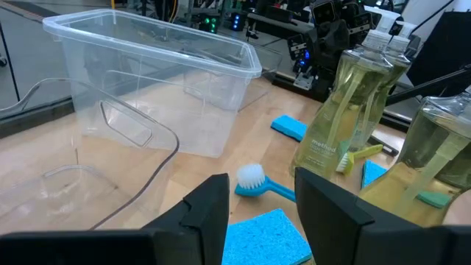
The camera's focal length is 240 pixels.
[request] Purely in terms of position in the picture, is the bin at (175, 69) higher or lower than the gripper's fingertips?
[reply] Higher.
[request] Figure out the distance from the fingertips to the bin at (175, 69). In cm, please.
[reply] 21.6 cm.
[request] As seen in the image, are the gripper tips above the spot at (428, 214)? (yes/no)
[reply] Yes.
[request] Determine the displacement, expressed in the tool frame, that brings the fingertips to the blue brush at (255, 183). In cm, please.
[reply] Right: 1.2 cm, down: 10.3 cm, forward: 16.2 cm.
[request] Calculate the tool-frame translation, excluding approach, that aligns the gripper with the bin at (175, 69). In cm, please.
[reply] Left: 8.5 cm, up: 3.2 cm.
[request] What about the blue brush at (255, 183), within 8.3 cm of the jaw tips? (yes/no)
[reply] No.
